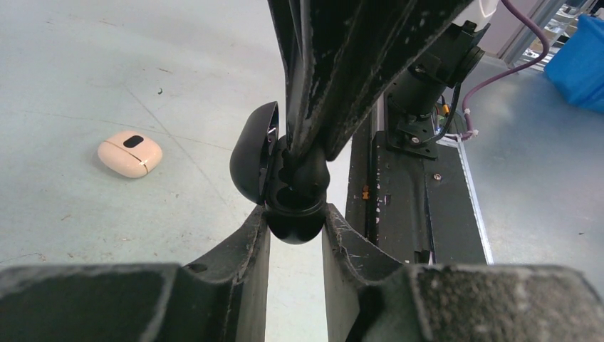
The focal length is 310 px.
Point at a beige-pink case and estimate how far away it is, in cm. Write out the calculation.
Pixel: (131, 154)
Edges: (107, 139), (154, 168)
Apparent span = √((154 - 107)² + (168 - 139)²) = 55 px
Physical span ≈ 5.1 cm
Depth = focal length · physical span / apparent span = 310 · 5.1 / 55 = 28.7 cm
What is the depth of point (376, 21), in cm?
6.6
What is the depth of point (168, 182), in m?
0.30
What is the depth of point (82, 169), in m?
0.29
